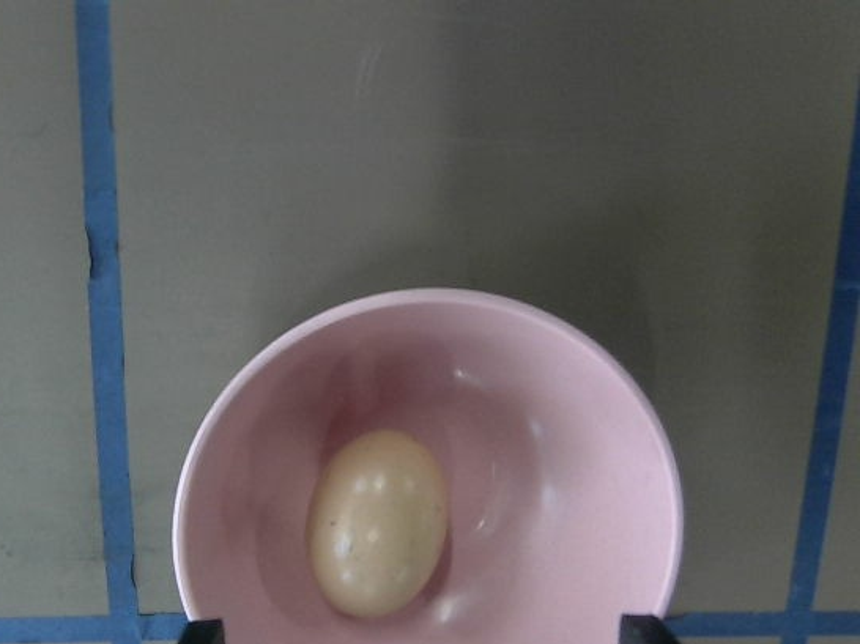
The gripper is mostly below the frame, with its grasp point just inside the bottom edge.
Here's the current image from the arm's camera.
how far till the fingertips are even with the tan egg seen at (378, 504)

Approximately 54 millimeters

